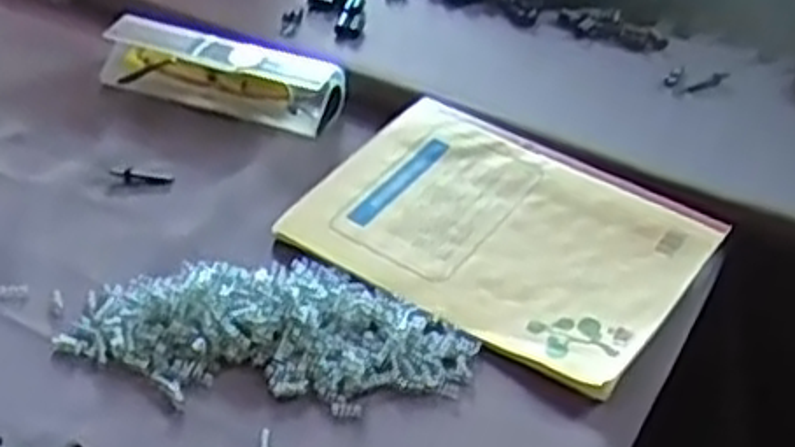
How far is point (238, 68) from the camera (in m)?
0.673
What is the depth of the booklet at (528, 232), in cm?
58.3
